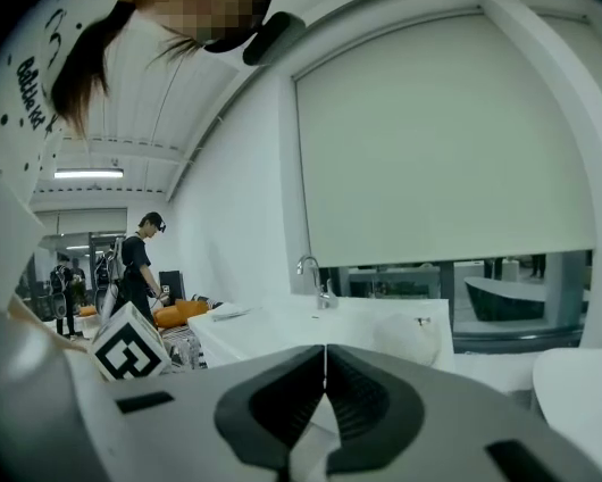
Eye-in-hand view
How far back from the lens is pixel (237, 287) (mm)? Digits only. 1361
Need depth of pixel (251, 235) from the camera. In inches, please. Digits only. 47.0
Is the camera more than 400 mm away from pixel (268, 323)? Yes
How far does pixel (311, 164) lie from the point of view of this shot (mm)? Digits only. 1062
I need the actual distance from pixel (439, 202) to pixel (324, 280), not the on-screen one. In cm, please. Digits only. 82.9
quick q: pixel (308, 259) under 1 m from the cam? Yes
